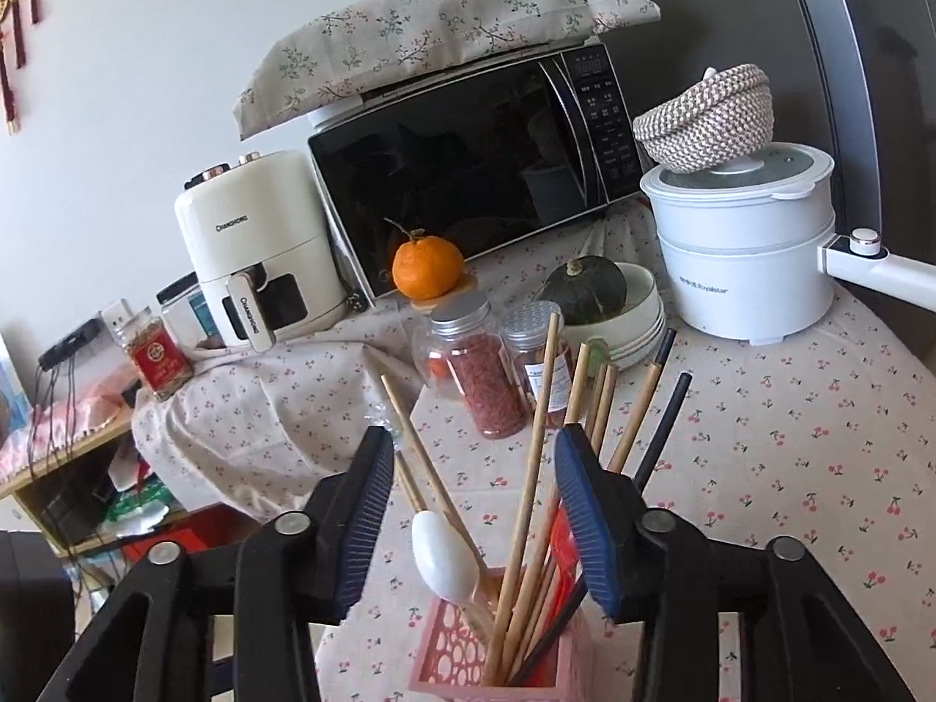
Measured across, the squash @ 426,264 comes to 3 in.
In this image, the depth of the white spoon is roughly 8 in.
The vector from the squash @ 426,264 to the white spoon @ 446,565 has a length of 14 in.
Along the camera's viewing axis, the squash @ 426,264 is 20 in out.
